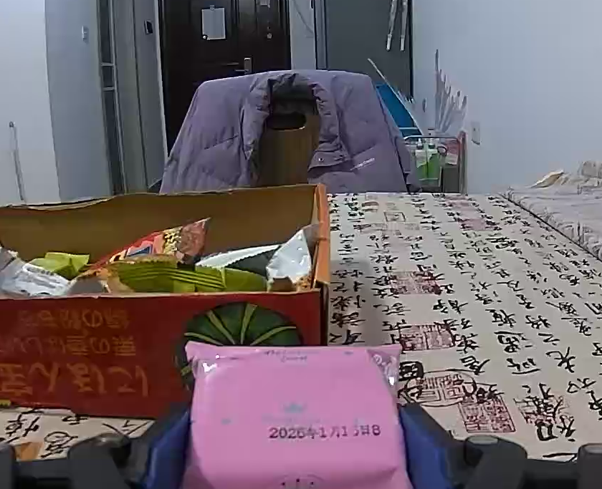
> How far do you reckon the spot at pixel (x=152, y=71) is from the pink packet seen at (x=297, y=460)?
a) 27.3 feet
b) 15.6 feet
b) 15.6 feet
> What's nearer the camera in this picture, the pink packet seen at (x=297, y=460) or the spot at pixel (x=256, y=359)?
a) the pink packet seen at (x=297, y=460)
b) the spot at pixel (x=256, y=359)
a) the pink packet seen at (x=297, y=460)
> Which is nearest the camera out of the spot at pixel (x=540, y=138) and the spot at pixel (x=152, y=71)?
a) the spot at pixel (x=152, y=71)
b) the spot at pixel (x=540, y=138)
b) the spot at pixel (x=540, y=138)
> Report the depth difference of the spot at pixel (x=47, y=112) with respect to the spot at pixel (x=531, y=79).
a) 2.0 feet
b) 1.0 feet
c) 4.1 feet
c) 4.1 feet
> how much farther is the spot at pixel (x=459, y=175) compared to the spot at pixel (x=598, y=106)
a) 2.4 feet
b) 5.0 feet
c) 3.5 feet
c) 3.5 feet
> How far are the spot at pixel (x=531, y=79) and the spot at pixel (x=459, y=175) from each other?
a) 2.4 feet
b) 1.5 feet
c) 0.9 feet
a) 2.4 feet
